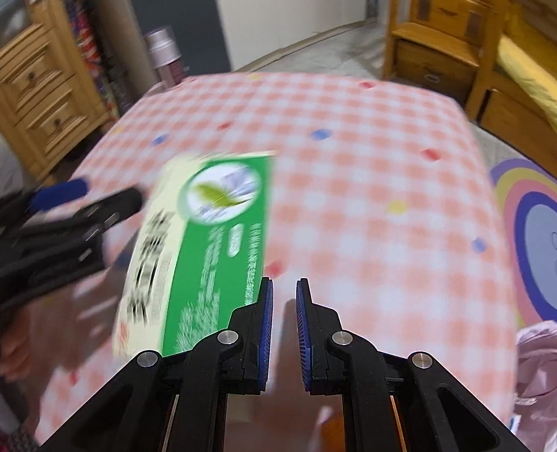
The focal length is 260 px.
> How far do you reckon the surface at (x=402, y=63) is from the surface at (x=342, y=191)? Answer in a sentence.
My estimate is 125.0 centimeters.
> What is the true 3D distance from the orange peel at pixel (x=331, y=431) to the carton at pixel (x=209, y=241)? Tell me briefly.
11.9 centimeters
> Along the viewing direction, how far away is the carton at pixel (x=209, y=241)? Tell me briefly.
Maybe 13.6 centimeters.
